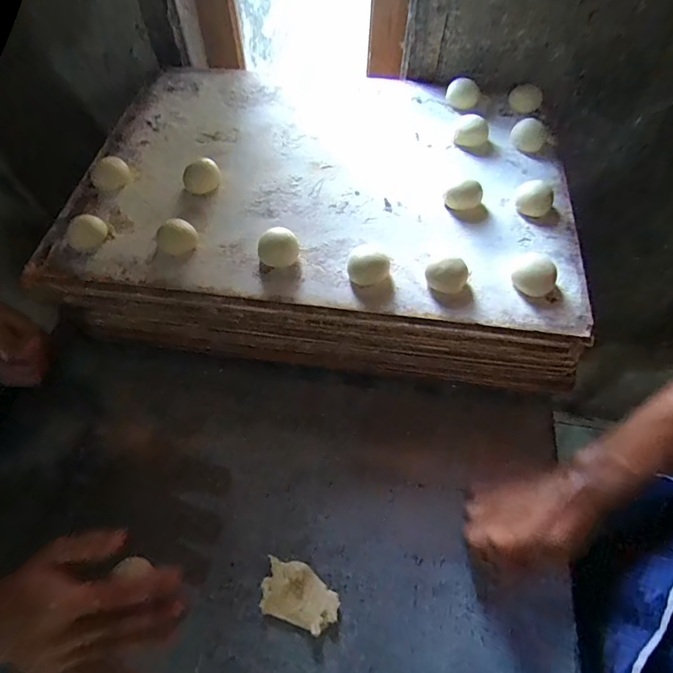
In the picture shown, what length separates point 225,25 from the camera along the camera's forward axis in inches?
28.91

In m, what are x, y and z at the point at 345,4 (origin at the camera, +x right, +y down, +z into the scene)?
(0.013, -0.524, 0.691)

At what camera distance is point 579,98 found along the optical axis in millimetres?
672

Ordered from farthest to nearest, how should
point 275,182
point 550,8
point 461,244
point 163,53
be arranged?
point 163,53
point 550,8
point 275,182
point 461,244

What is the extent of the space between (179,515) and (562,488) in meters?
0.382

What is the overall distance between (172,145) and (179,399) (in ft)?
1.130

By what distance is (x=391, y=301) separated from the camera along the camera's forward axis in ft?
1.468

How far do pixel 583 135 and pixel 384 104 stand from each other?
0.312 meters

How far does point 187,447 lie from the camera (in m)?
0.490

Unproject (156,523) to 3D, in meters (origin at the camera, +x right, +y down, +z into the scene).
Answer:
(-0.186, 0.193, 0.450)

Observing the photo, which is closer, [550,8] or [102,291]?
[102,291]

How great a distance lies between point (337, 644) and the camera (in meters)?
0.397

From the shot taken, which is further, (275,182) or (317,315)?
(275,182)

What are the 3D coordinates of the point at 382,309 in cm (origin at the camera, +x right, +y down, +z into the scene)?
(4.6, -2.7, 44.4)

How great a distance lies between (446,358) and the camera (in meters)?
0.487

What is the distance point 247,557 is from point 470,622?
217 millimetres

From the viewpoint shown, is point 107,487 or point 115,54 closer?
point 107,487

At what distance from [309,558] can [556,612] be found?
231 mm

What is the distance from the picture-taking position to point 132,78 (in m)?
0.734

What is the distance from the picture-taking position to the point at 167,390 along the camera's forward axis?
1.752 ft

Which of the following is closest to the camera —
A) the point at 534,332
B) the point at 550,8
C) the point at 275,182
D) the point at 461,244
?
the point at 534,332

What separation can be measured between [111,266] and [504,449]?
0.479 meters

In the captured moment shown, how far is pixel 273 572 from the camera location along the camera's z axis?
16.47 inches
